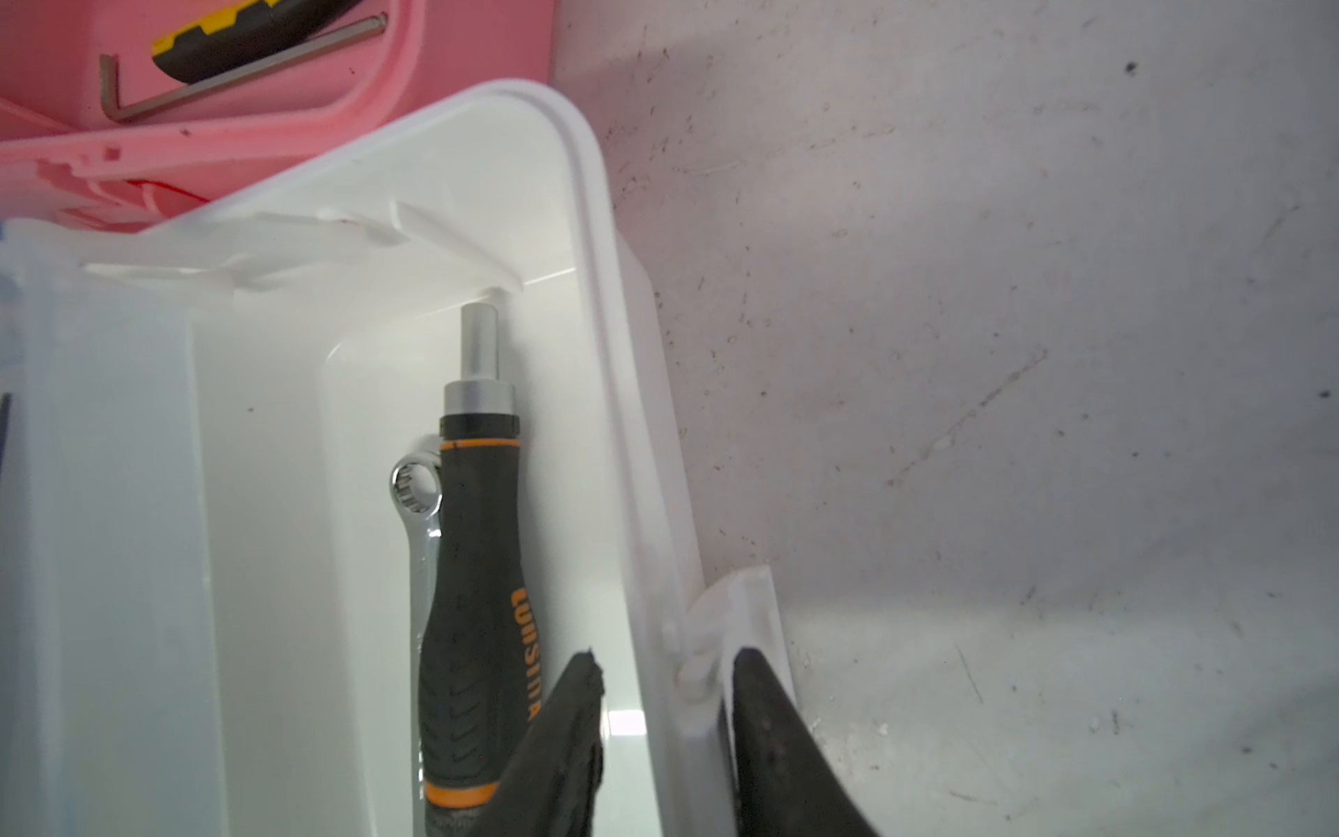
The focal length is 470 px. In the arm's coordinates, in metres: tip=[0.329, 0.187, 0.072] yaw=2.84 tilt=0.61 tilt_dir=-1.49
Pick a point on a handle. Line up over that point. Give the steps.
Handle: at (481, 684)
Going straight down, the gripper lands at: (663, 678)
Gap right in the image ≈ -0.063 m
Gap up in the image ≈ -0.021 m
Image right, in the arm's axes = (cos(yaw), sin(yaw)) = (cos(2.84), sin(2.84)) = (-0.955, 0.297)
Image up, in the arm's axes = (-sin(yaw), cos(yaw)) = (-0.297, -0.955)
Move = gap right × image right + gap up × image up = -0.063 × (-0.955, 0.297) + (-0.021) × (-0.297, -0.955) = (0.066, 0.001) m
Goal = tip + move = (0.329, 0.187) + (0.066, 0.001) = (0.395, 0.188) m
Distance to move = √(0.066² + 0.001²) = 0.066 m
Lined up before moving (within 0.02 m)? 0.066 ≥ 0.02, so no
